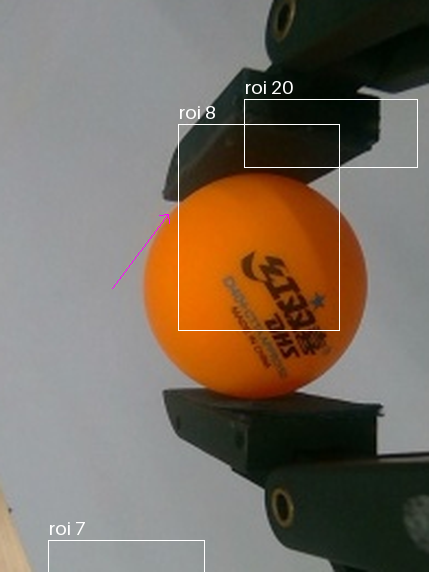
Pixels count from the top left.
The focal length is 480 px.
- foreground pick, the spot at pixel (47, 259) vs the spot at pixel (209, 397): The spot at pixel (209, 397).
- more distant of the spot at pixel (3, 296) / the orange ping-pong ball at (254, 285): The spot at pixel (3, 296).
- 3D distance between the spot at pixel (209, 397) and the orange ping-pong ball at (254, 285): 1.0 inches.
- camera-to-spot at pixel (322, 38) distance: 2.7 inches.
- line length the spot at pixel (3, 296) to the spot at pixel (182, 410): 11.5 inches.
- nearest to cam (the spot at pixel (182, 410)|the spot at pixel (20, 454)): The spot at pixel (182, 410).
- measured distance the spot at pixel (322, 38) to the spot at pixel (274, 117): 0.5 inches.
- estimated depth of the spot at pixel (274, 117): 3.1 inches.
